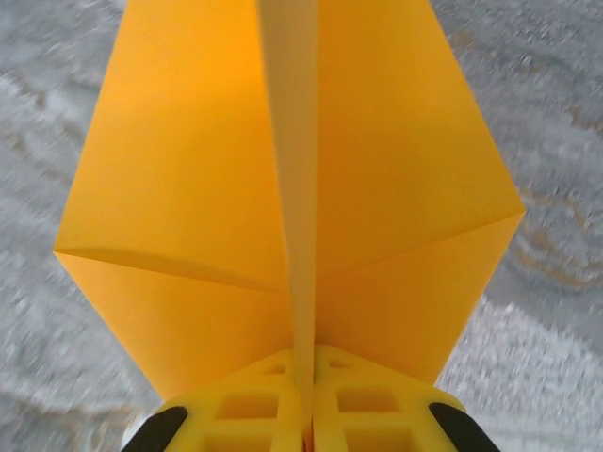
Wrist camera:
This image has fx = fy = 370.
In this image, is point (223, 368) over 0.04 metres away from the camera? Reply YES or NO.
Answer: YES
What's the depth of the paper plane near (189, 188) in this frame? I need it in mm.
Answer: about 82 millimetres
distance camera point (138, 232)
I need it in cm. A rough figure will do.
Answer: about 8 centimetres
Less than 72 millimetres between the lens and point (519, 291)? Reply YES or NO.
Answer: NO
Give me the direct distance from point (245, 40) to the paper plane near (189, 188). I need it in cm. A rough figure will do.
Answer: about 4 centimetres
